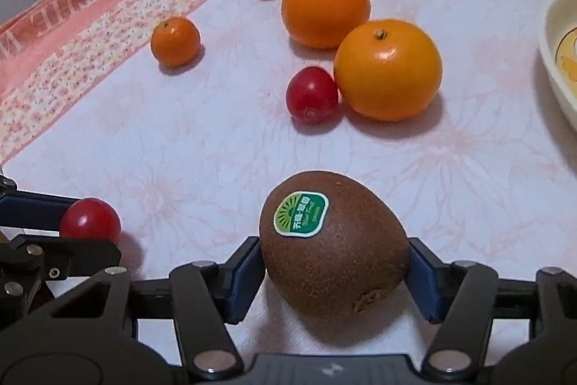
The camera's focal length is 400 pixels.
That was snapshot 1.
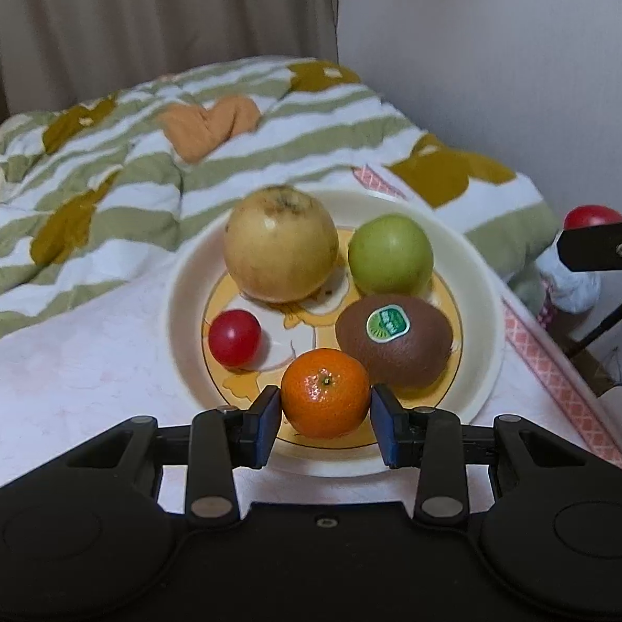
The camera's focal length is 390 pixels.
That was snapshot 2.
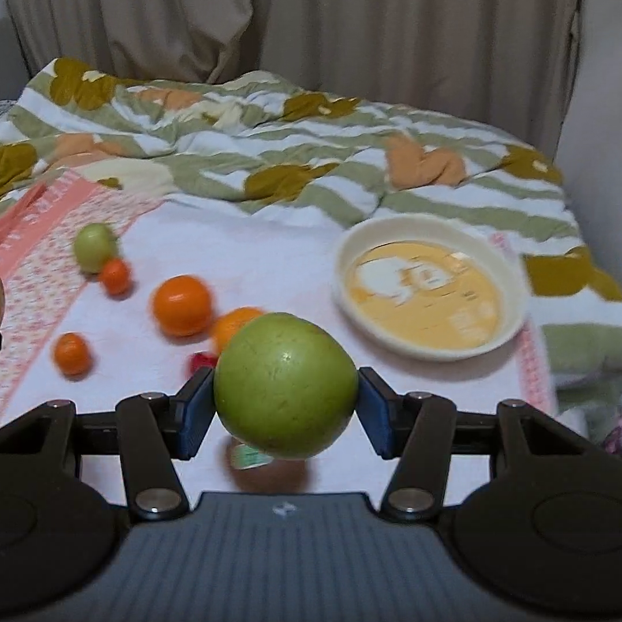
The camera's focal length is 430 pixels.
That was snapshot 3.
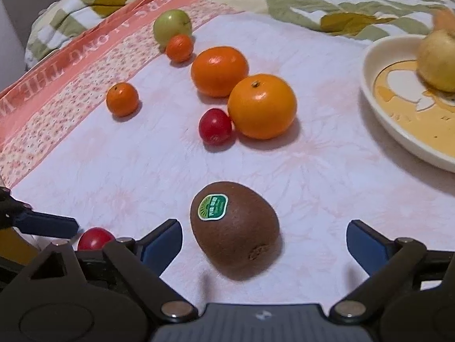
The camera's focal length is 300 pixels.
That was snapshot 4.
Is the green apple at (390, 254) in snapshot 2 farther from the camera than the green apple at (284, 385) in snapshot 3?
yes

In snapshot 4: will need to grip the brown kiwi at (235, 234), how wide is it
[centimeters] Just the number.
5.1

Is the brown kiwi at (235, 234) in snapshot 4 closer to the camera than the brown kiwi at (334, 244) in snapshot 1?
no

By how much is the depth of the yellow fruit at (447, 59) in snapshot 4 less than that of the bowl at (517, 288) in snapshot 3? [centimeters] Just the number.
14.6

